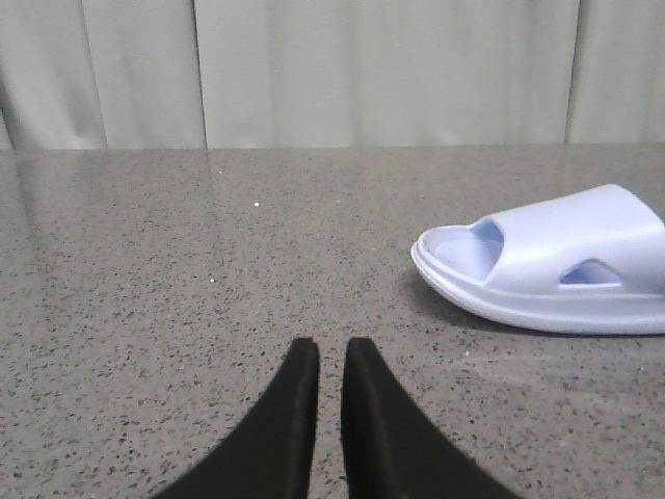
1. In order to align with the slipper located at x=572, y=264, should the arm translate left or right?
right
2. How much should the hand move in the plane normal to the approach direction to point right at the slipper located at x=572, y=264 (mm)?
right 125 and down 38
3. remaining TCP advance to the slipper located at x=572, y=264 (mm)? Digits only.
142
